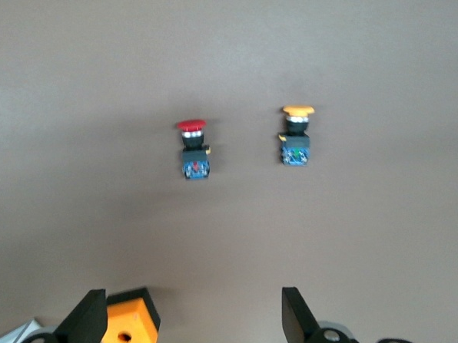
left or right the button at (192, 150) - left
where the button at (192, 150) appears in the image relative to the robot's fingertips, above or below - above
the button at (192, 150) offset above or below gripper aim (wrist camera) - up by 7.9 cm
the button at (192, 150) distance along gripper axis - 24.4 cm
